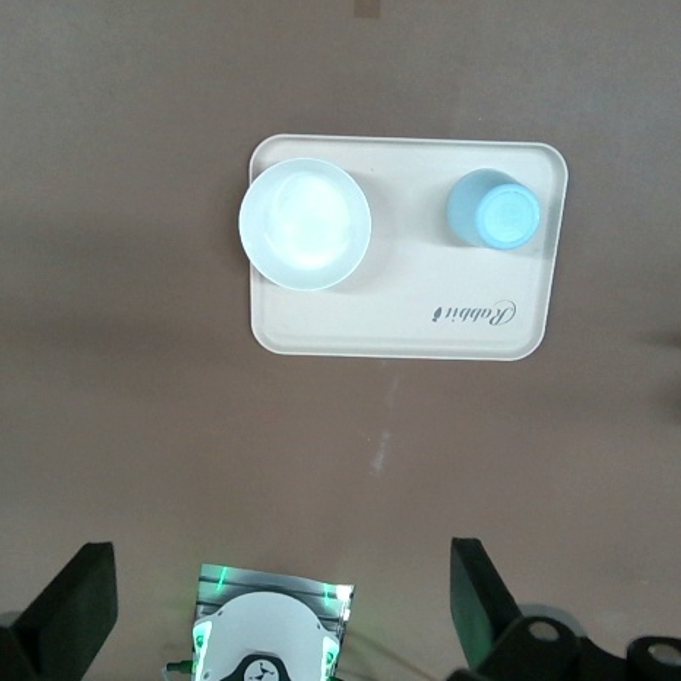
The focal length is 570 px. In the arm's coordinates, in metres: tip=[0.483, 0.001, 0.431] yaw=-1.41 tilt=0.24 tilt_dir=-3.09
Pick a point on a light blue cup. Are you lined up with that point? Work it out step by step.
Light blue cup: pixel (494, 212)
Spot straight below the gripper: (321, 262)
Error right in the image ≈ 0.148 m
Error up in the image ≈ 0.054 m
Image right, in the arm's axes = (cos(yaw), sin(yaw)) = (cos(-1.41), sin(-1.41)) = (0.160, -0.987)
Image up, in the arm's axes = (-sin(yaw), cos(yaw)) = (0.987, 0.160)
Move = error right × image right + error up × image up = 0.148 × (0.160, -0.987) + 0.054 × (0.987, 0.160) = (0.077, -0.137) m
Target = tip + move = (0.483, 0.001) + (0.077, -0.137) = (0.560, -0.136) m
Length of the move = √(0.077² + (-0.137)²) = 0.157 m
Lined up (within 0.02 m)? 0.157 ≥ 0.02, so no
